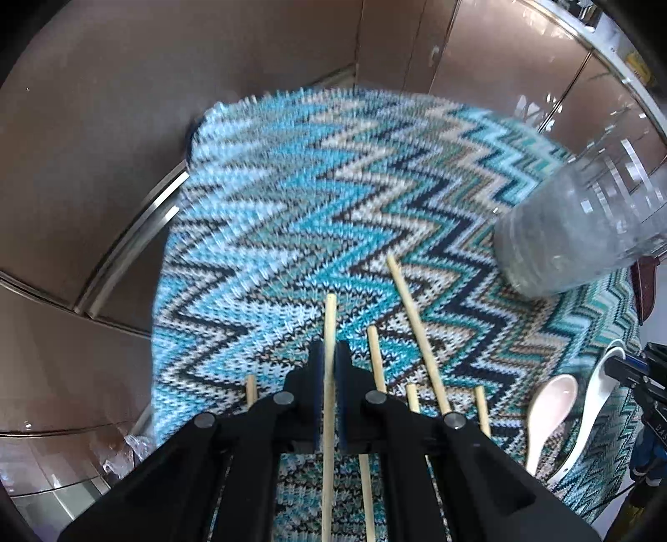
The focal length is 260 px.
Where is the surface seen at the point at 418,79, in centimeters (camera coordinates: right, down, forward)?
(28.5, -65.3, 60.1)

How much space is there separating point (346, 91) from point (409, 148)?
0.11 metres

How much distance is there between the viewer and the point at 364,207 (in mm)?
174

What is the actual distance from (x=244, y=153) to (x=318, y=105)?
0.305ft

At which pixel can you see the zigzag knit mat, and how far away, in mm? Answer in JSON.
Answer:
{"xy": [292, 188], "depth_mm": 177}

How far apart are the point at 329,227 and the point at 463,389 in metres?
0.14

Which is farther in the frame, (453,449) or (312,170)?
(312,170)

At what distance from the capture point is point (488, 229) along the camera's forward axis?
6.90 inches

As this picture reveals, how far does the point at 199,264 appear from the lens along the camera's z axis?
0.16 metres

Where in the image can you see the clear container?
(583, 225)

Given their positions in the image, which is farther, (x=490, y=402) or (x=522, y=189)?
(x=522, y=189)

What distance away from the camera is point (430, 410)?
0.437 feet

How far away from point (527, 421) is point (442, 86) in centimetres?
106.0

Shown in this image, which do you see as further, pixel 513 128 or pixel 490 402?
pixel 513 128

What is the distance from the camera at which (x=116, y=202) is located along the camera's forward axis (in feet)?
0.58

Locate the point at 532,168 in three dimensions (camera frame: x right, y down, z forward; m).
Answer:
(0.239, -0.132, 0.209)

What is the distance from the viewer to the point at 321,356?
11.3cm

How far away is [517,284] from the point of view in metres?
0.15

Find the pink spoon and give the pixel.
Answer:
(550, 409)

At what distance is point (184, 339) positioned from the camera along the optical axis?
139mm
